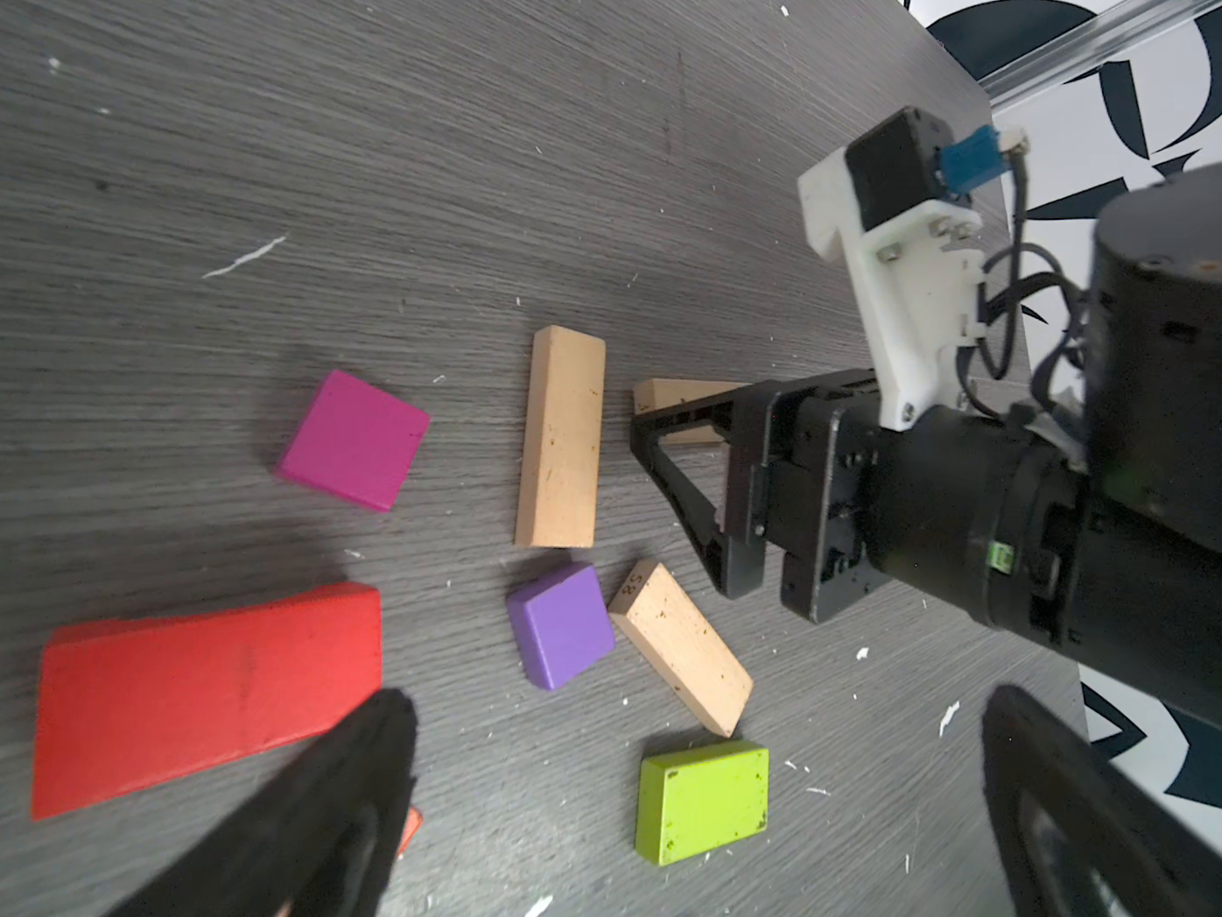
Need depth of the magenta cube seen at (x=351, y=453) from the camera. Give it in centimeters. 16.6 centimeters
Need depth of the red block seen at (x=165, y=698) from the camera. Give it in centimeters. 12.3 centimeters
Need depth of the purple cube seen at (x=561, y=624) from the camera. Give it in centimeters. 20.2 centimeters
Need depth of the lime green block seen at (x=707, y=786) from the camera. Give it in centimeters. 23.3 centimeters
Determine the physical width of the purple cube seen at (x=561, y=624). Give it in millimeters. 33 millimeters
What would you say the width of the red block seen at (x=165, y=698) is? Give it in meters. 0.031 meters
